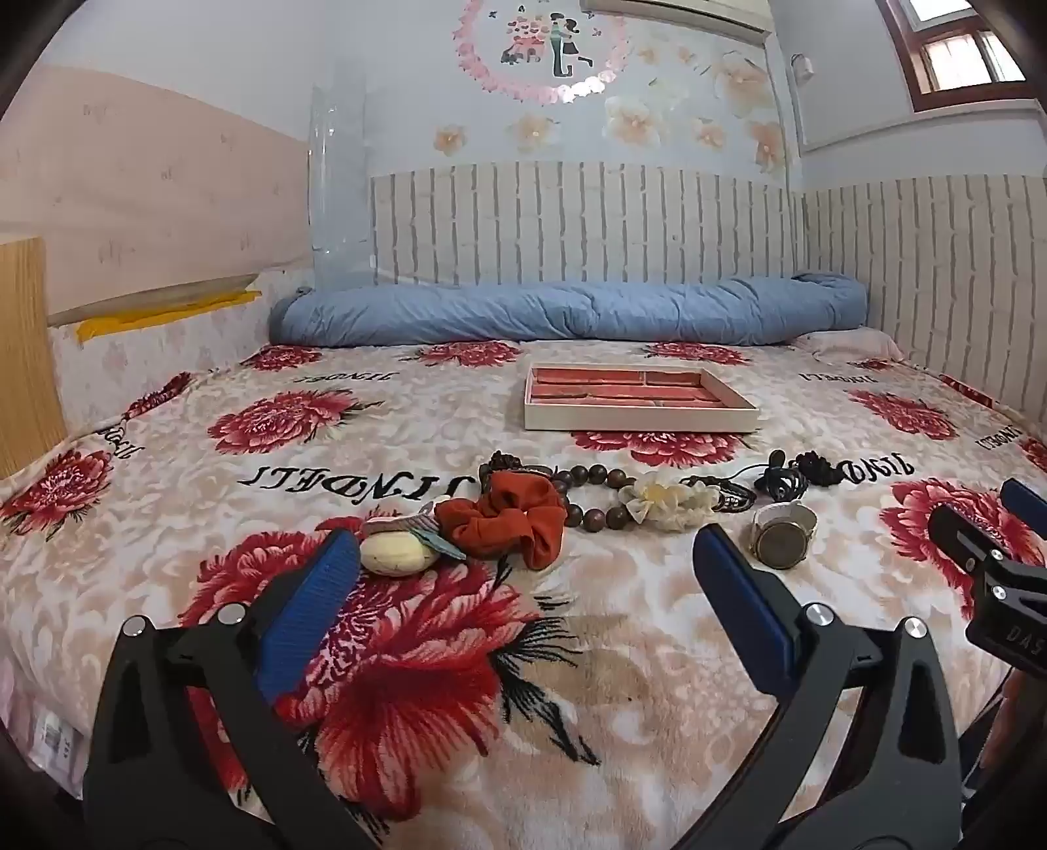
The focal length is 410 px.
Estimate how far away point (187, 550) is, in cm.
24.9
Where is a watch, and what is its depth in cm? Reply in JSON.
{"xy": [783, 529], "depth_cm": 24.7}
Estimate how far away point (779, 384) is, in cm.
70.7
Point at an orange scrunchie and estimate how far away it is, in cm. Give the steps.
Position in the image: (521, 514)
Endpoints: (440, 502), (563, 527)
Size in pixels = √((563 - 440)² + (527 - 502)²) = 126 px
Real size ≈ 9.5 cm
Distance from the camera = focal length · real size / size in pixels = 410 · 9.5 / 126 = 30.9 cm
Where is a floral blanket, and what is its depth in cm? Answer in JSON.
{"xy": [580, 703], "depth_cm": 16.5}
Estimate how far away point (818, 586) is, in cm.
21.5
